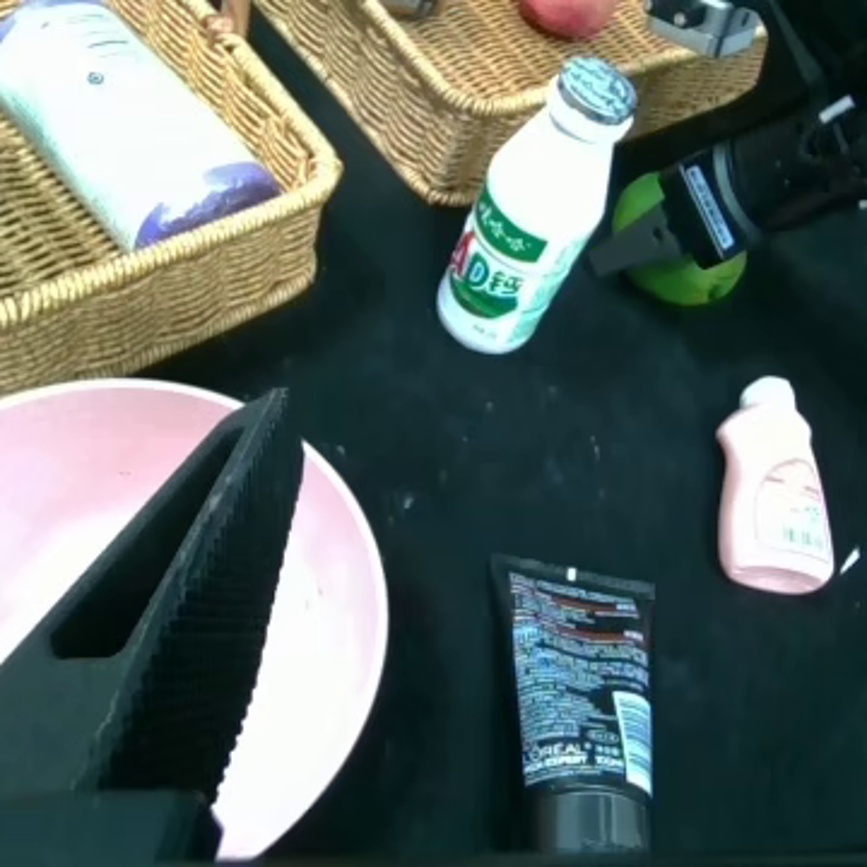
For the pale pink bottle, the width is 46 mm.
From the lens, the tube is about 318 mm away.
